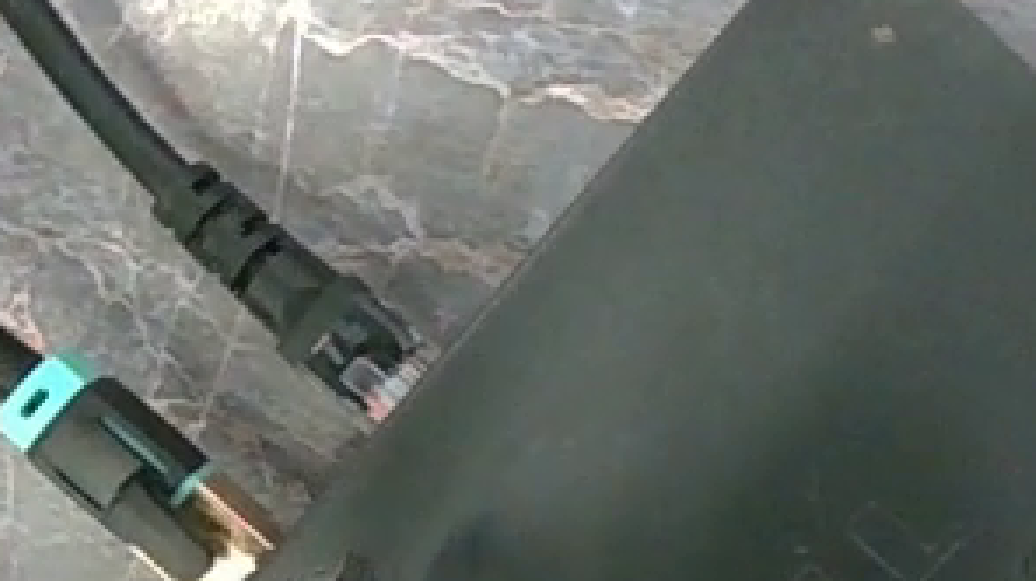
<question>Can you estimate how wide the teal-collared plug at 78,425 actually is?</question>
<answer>1.3cm</answer>
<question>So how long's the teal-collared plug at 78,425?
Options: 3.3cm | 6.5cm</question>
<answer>3.3cm</answer>
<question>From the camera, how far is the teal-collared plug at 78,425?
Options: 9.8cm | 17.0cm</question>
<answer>17.0cm</answer>
